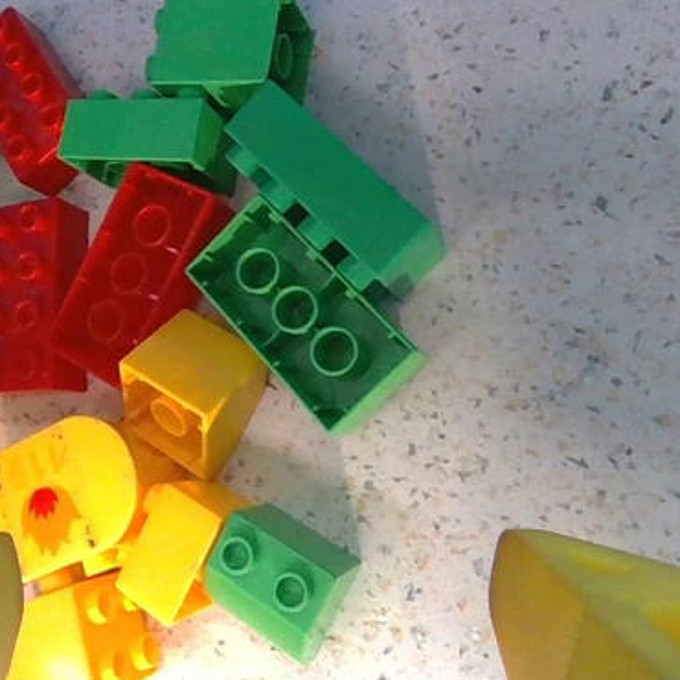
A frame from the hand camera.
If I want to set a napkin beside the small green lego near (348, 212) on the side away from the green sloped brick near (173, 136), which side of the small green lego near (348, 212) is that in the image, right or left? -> Right.
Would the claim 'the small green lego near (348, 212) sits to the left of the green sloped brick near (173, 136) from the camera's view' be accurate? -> No.
